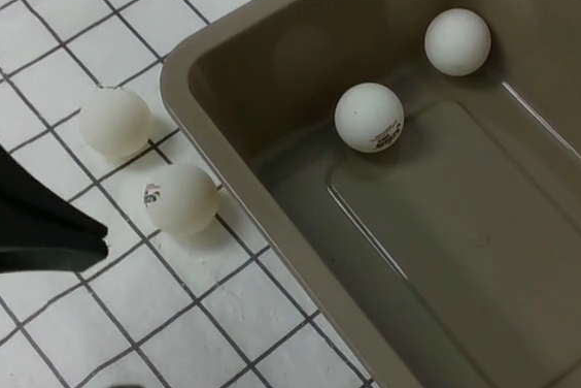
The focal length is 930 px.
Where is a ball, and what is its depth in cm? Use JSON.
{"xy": [455, 32], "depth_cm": 55.7}
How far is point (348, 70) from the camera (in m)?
0.560
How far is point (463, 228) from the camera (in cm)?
53.8
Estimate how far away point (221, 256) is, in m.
0.525
